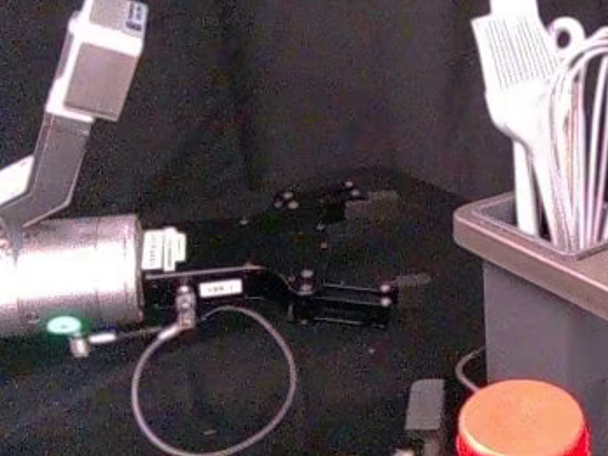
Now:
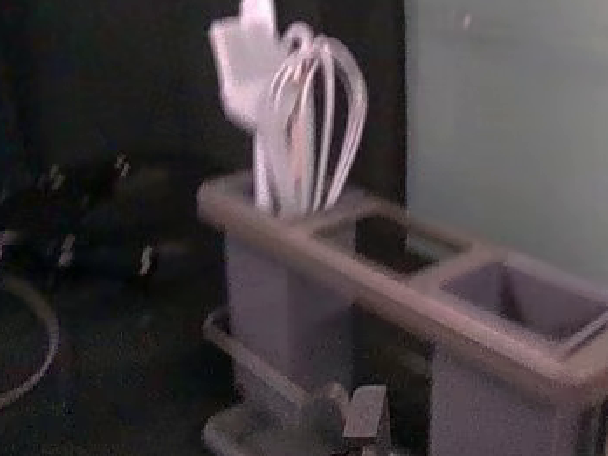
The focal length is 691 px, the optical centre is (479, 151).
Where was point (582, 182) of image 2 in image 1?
out of view
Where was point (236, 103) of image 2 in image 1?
[502, 110]
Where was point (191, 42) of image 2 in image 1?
[394, 57]
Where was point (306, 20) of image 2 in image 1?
hidden
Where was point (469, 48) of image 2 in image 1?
out of view
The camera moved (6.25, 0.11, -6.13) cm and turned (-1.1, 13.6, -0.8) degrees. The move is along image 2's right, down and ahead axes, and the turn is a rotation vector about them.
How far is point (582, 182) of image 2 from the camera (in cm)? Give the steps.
Match in image 1: out of view, so can't triangulate
Depth ≈ 89.2 cm
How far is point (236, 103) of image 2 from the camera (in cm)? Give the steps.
Match in image 1: (502, 110)
Lens distortion: small
Without the rotation = (502, 110) rotated by (1.1, -13.6, 0.8) degrees = (337, 95)
Disparity in x = 337 - 236 = 101 px
Pixels from centre = 337 - 479 = -142 px
Depth = (focal length × move right - pixels from centre × move ahead) / disparity = (691 × 6.25 - (-142) × (-6.13)) / 101 = (4318.75 - 870.46) / 101 = 3448.29 / 101 = 34.1 cm
